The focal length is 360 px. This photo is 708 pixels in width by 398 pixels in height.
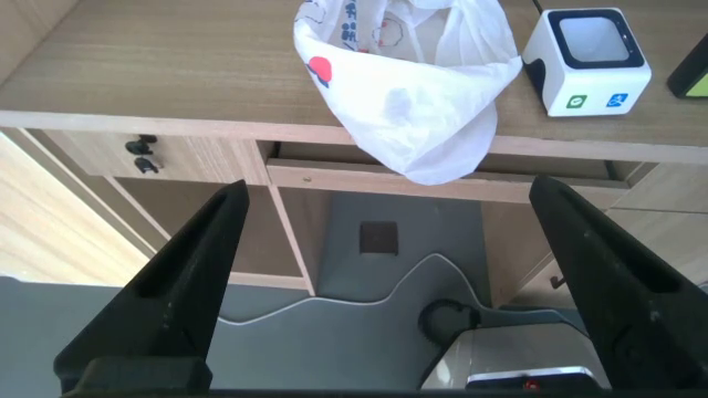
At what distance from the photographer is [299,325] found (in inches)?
39.29

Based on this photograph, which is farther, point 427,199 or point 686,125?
point 427,199

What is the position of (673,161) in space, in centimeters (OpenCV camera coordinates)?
(38.1, -5.6, 42.0)

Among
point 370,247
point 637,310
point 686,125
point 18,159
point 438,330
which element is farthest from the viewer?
point 370,247

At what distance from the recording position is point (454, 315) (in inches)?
39.05

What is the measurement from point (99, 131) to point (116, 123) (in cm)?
3.4

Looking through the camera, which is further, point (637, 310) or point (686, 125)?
point (686, 125)

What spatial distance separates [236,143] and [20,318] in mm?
1045

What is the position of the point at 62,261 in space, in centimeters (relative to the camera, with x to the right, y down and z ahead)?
(-72.1, 13.1, 91.3)

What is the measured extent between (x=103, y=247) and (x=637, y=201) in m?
1.010

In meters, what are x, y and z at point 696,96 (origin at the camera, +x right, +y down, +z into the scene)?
(0.427, -0.139, 0.439)

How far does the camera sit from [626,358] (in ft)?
0.273

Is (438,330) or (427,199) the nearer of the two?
(438,330)

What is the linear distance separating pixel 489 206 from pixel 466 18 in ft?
2.206

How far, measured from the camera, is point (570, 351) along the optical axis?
766mm

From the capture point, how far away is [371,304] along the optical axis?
1019 mm

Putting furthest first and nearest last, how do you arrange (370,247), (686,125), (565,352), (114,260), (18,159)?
(370,247)
(114,260)
(565,352)
(18,159)
(686,125)

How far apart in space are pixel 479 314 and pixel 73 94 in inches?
38.68

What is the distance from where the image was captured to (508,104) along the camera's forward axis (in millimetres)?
433

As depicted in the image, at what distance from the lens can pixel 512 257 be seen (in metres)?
0.859

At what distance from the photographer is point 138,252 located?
0.805m

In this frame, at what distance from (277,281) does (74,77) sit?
657mm

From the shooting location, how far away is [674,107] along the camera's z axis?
43.2 centimetres
